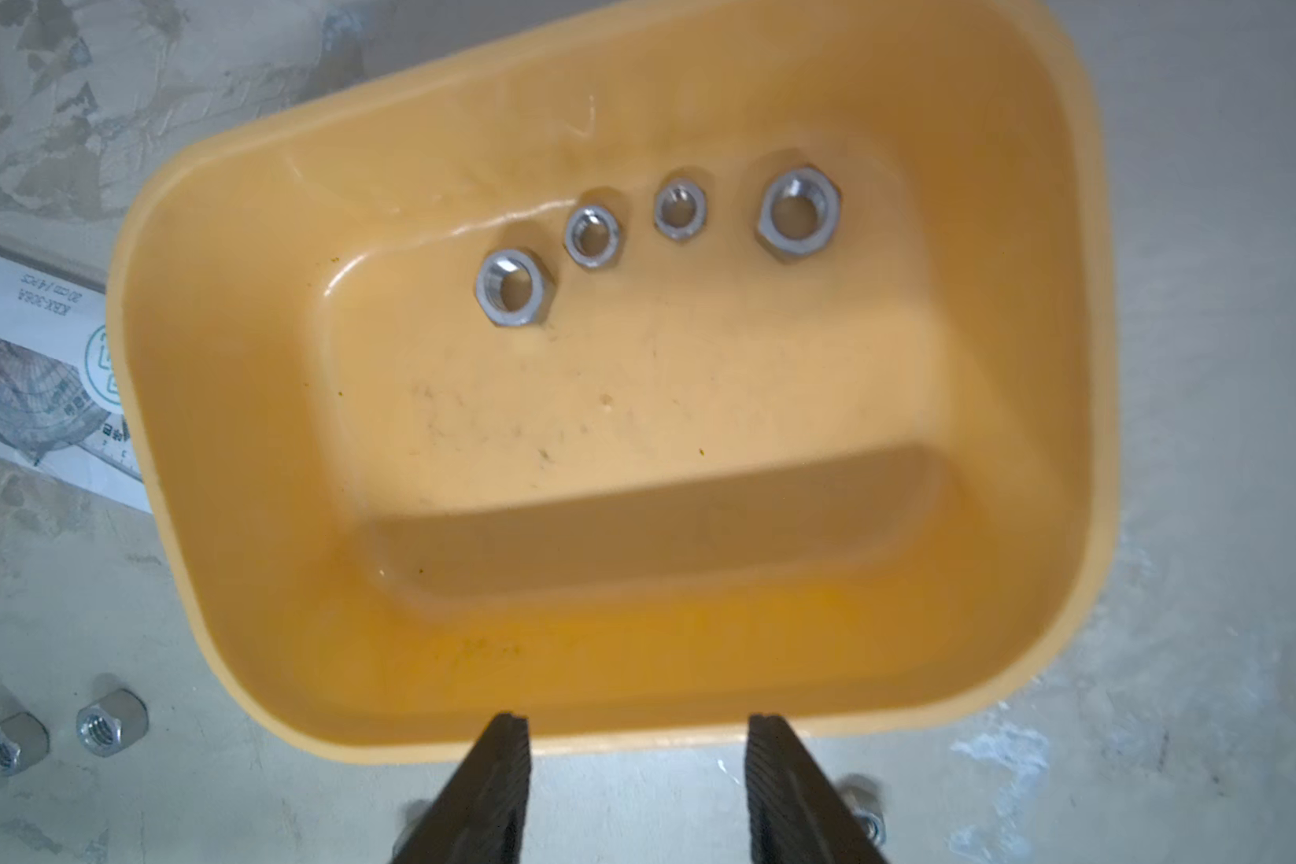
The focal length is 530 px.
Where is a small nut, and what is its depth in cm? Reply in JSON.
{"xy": [512, 267], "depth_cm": 18.7}
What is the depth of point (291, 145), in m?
0.134
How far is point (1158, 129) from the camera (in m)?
0.159
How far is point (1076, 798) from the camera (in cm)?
19.5
